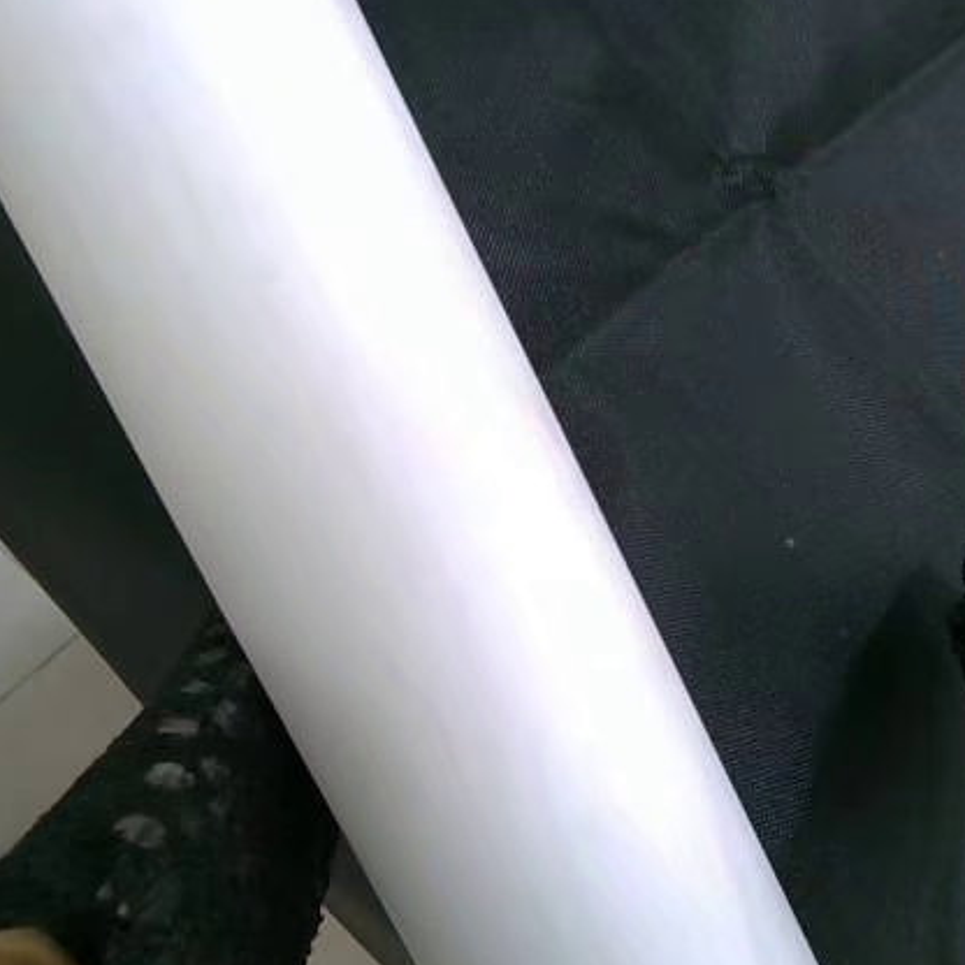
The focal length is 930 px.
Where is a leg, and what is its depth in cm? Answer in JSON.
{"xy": [383, 546], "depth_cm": 6.3}
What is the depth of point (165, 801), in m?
0.062
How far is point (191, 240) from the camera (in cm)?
6.1
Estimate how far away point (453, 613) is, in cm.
6.4
